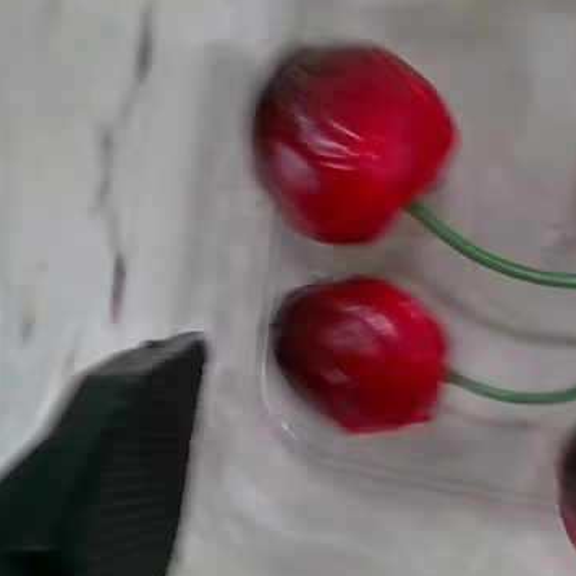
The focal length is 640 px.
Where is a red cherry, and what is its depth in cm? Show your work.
Position in the image: (353, 128)
Opposite edges: (275, 201), (414, 70)
Size in the image = √((414 - 275)² + (201 - 70)²) = 191 px
Physical size ≈ 2.8 cm
Distance = focal length · physical size / size in the image = 640 · 2.8 / 191 = 9.4 cm
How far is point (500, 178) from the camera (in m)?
0.110
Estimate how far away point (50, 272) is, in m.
0.120
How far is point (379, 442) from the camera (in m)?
0.121
